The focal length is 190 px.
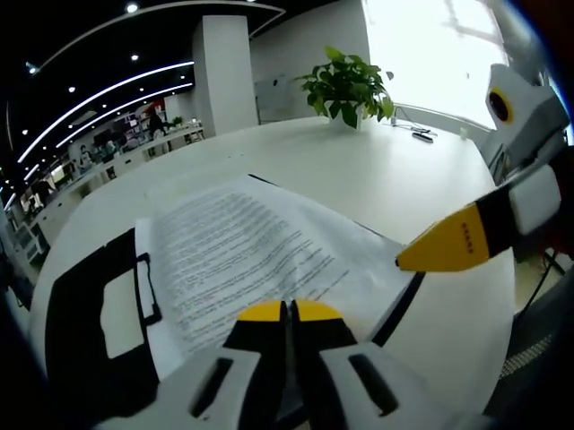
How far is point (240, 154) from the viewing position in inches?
19.15

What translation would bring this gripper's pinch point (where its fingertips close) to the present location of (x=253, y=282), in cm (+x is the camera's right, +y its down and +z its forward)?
(-3.0, -0.8, 1.8)

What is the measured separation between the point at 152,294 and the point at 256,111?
10.194 feet

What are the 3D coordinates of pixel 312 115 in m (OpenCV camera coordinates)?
(0.356, -1.508, 2.560)

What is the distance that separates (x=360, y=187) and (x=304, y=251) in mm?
165

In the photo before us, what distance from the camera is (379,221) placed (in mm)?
198

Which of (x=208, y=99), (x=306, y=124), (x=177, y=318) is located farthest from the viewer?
(x=208, y=99)

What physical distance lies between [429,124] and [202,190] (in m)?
2.255

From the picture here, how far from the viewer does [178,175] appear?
41.9cm

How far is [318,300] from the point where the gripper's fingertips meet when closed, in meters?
0.016

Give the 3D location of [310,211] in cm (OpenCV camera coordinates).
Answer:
(2.3, -0.3, 20.1)

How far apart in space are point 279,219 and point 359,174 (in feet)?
0.627

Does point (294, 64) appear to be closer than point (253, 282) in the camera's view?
No

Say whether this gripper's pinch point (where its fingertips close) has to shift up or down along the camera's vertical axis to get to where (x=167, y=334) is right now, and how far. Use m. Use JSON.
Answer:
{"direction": "down", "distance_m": 0.028}

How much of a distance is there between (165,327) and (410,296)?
189 mm

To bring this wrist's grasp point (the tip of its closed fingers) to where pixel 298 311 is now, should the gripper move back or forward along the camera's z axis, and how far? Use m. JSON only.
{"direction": "back", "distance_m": 0.023}

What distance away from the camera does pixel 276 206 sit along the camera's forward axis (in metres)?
0.216

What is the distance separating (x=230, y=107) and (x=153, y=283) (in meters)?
2.861

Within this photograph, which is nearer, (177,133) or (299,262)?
(299,262)

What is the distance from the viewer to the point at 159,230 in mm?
200

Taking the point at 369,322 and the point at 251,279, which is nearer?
the point at 369,322

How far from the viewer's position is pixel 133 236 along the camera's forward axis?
0.673 feet

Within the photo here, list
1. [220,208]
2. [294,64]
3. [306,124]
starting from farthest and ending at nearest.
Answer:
[294,64]
[306,124]
[220,208]

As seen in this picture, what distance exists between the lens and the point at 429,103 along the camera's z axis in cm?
137.2

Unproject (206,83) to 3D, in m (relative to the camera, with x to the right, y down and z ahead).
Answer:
(-1.155, -1.842, 1.994)

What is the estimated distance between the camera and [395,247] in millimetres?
143

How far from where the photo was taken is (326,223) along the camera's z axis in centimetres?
18.2
